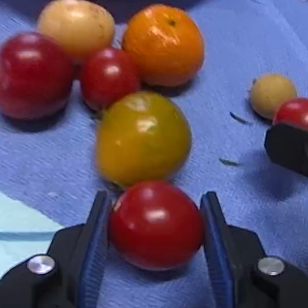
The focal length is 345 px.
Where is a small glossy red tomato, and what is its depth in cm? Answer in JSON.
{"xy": [156, 225], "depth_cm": 10.1}
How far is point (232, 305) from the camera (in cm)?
7.0
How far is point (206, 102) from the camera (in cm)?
19.0
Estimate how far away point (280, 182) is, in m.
0.166
